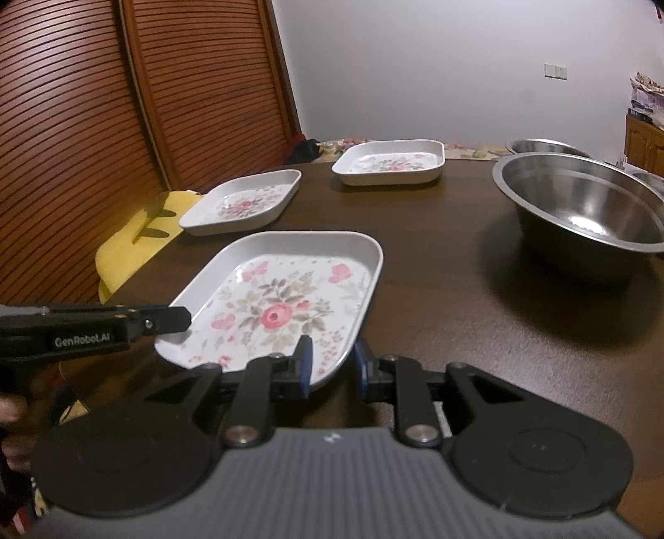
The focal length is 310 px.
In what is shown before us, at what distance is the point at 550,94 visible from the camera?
134.8 cm

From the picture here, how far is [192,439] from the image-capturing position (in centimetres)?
4.9

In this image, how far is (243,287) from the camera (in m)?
0.210

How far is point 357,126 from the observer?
2.061 m

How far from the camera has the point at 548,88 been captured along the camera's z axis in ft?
4.372

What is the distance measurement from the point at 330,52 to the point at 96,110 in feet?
5.825

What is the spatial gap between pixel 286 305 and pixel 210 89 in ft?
3.245

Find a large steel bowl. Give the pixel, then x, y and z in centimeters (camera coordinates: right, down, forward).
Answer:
[581, 207], at (23.5, -6.3, 21.7)

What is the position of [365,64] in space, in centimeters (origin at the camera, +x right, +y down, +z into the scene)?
(21.2, -142.3, 173.7)

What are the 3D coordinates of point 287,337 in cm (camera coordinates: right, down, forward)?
(-2.6, 3.5, 16.6)

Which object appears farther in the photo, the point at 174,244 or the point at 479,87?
the point at 479,87

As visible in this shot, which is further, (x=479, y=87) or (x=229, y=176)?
(x=479, y=87)

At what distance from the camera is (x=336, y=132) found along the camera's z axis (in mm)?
2145

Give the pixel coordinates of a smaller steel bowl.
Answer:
(544, 146)

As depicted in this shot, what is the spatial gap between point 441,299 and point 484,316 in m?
0.030

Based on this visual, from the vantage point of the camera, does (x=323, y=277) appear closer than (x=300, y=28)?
Yes

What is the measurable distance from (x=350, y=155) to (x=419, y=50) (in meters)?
1.768

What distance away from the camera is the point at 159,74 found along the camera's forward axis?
2.096 ft

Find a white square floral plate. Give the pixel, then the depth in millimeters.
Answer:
[282, 307], 186 millimeters

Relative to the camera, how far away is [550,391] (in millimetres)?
114
